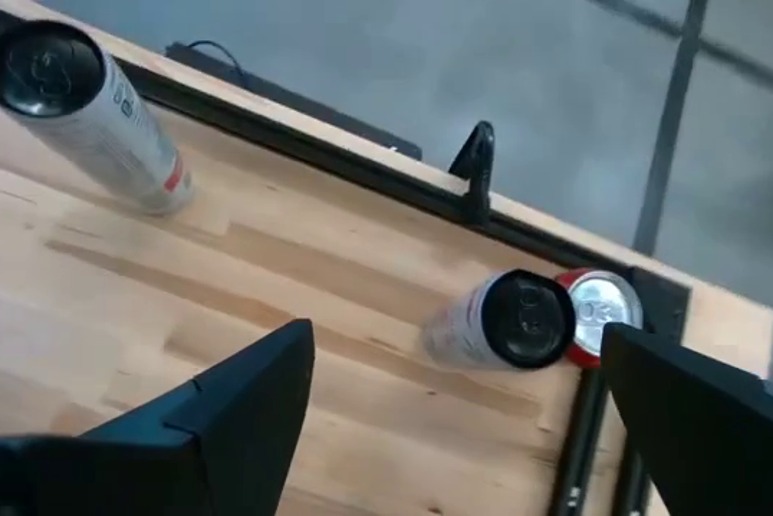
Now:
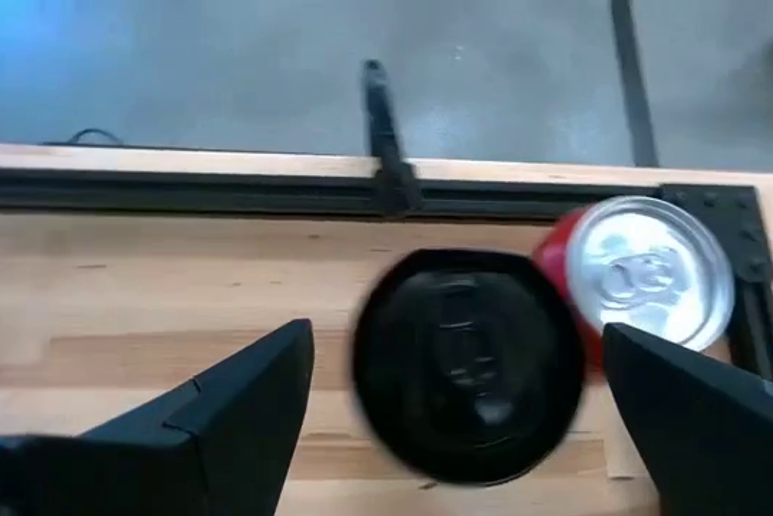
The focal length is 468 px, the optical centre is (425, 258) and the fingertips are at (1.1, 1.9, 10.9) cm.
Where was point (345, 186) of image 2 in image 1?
[443, 195]
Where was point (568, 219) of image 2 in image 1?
[575, 271]
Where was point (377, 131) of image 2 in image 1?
[478, 167]
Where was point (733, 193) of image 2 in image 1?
[675, 288]
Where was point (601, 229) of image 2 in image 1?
[588, 282]
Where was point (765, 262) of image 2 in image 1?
[677, 335]
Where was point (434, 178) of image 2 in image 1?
[500, 211]
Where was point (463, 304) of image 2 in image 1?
[531, 297]
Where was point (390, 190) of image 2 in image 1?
[471, 209]
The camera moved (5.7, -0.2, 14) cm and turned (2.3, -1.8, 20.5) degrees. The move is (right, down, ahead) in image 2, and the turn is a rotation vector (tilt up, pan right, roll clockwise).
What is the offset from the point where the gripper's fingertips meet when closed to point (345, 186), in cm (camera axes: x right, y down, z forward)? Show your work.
Same point in image 1: (443, 195)
Lens distortion: small
Corrected for the turn = (443, 195) rotated by (-2.3, 1.8, -20.5) degrees = (437, 209)
Shift in x = 437 - 345 = 92 px
Pixels from centre = 437 - 425 = 12 px
Depth = (focal length * move right - pixels from centre * move ahead) / shift = (468 * 5.7 - 12 * 14) / 92 = (2667.6 - 168) / 92 = 2499.6 / 92 = 27.2 cm
Right of the camera = (x - centre x) * depth / focal length = (345 - 425) * 27.2 / 468 = -4.6 cm
Down from the camera = (y - centre y) * depth / focal length = (186 - 258) * 27.2 / 468 = -4.2 cm
From the fingertips = (right, down, depth) - fingertips = (-4.6, -4.2, 27.2) - (1.1, 1.9, 10.9) = (-5.7, -6.1, 16.3) cm
Between the fingers? no
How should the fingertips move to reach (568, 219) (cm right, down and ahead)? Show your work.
Same point in image 1: (575, 271)
Lens distortion: small
Corrected for the turn = (575, 271) rotated by (-2.3, 1.8, -20.5) degrees = (589, 233)
Shift in x = 589 - 568 = 21 px
Pixels from centre = 589 - 425 = 164 px
Depth = (focal length * move right - pixels from centre * move ahead) / shift = (468 * 5.7 - 164 * 14) / 21 = (2667.6 - 2296) / 21 = 371.6 / 21 = 17.7 cm
Right of the camera = (x - centre x) * depth / focal length = (568 - 425) * 17.7 / 468 = 5.4 cm
Down from the camera = (y - centre y) * depth / focal length = (219 - 258) * 17.7 / 468 = -1.5 cm
From the fingertips = (right, down, depth) - fingertips = (5.4, -1.5, 17.7) - (1.1, 1.9, 10.9) = (4.3, -3.4, 6.8) cm
Between the fingers? no
